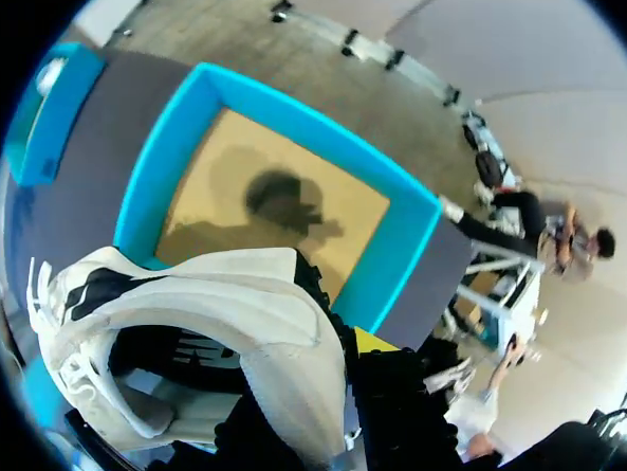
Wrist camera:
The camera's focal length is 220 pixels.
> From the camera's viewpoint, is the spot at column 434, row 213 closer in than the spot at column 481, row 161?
yes
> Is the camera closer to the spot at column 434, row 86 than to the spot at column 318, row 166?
no
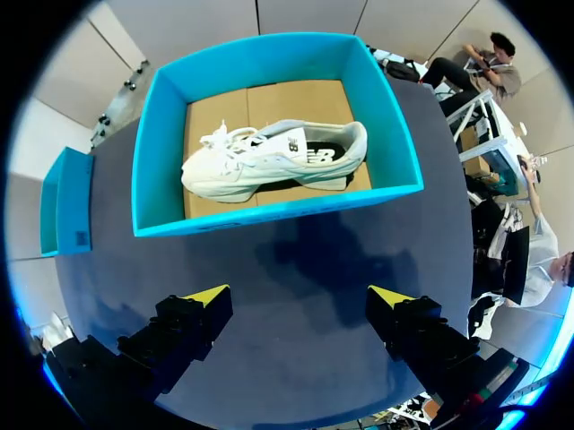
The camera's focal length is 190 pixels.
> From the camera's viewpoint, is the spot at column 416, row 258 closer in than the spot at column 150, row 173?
no
